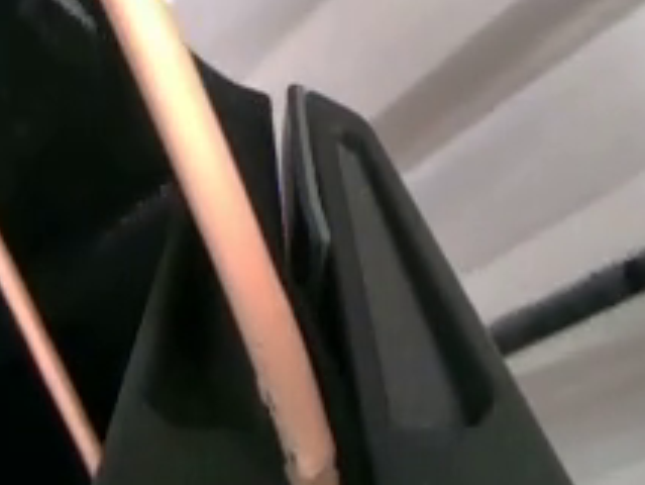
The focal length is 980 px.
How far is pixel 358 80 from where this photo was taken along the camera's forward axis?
122.9 cm

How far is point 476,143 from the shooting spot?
45.65 inches

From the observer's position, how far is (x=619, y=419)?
1.159 meters

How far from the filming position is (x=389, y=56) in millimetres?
1203

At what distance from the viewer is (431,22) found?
114.2 cm

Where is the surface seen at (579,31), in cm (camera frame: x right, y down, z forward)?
(26.2, -21.9, 102.9)

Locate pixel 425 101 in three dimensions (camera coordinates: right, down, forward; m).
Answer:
(0.120, -0.171, 1.188)

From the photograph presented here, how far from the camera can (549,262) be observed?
1144mm

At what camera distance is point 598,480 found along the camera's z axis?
1.202 metres

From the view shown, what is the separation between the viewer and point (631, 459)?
46.01 inches

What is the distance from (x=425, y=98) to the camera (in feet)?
3.897
